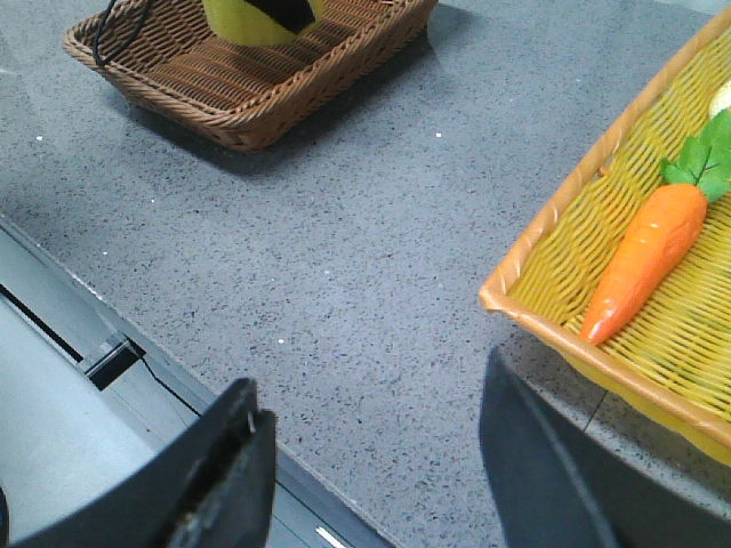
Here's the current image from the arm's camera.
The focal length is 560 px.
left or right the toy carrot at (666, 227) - Right
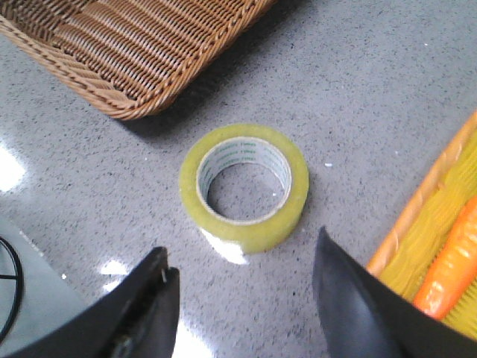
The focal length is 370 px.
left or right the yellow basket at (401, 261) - Right
